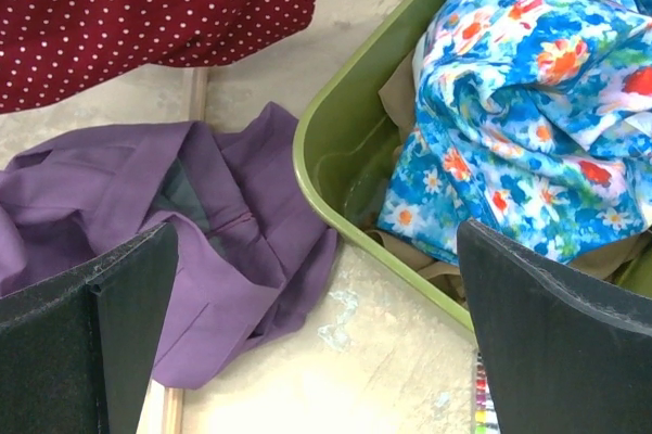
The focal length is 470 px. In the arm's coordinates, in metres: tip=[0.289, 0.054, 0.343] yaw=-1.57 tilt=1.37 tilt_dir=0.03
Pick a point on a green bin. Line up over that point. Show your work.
Green bin: at (362, 110)
Going straight down, the gripper lands at: (378, 355)
Gap right in the image ≈ 0.004 m
Gap up in the image ≈ 0.196 m
Image right, in the arm's axes = (cos(yaw), sin(yaw)) = (cos(-1.57), sin(-1.57)) = (0.001, -1.000)
Image up, in the arm's axes = (-sin(yaw), cos(yaw)) = (1.000, 0.001)
Move = gap right × image right + gap up × image up = 0.004 × (0.001, -1.000) + 0.196 × (1.000, 0.001) = (0.196, -0.004) m
New position = tip + move = (0.289, 0.054) + (0.196, -0.004) = (0.485, 0.050) m
Distance to move = √(0.196² + (-0.004)²) = 0.196 m
Lined up to begin with (within 0.02 m)? 0.196 ≥ 0.02, so no
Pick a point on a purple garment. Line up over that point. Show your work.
Purple garment: at (68, 205)
Going straight down, the gripper lands at: (378, 355)
Gap right in the image ≈ -0.253 m
Gap up in the image ≈ 0.111 m
Image right, in the arm's axes = (cos(yaw), sin(yaw)) = (cos(-1.57), sin(-1.57)) = (0.001, -1.000)
Image up, in the arm's axes = (-sin(yaw), cos(yaw)) = (1.000, 0.001)
Move = gap right × image right + gap up × image up = -0.253 × (0.001, -1.000) + 0.111 × (1.000, 0.001) = (0.111, 0.253) m
New position = tip + move = (0.289, 0.054) + (0.111, 0.253) = (0.400, 0.307) m
Distance to move = √(0.111² + 0.253²) = 0.276 m
Lined up to begin with (within 0.02 m)? 0.276 ≥ 0.02, so no
